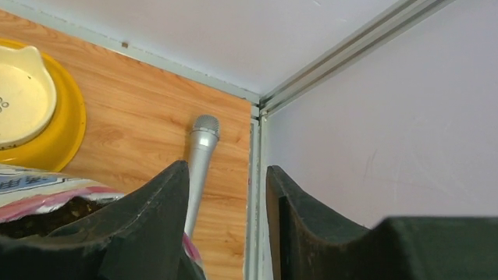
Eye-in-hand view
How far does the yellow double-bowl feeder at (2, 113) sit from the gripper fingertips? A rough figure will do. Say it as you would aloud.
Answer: three hundred seventy-three millimetres
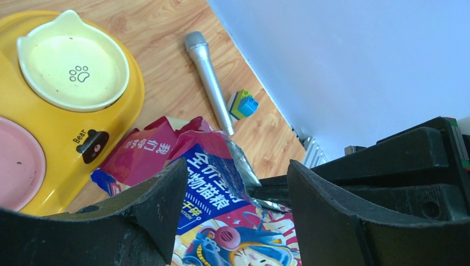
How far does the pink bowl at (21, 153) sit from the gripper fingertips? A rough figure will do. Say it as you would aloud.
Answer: three hundred eight millimetres
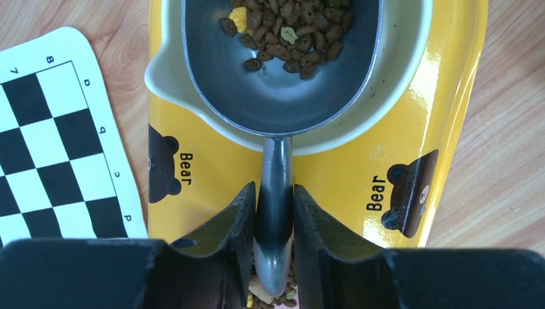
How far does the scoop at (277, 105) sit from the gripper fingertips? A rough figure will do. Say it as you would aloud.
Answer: forty-seven millimetres
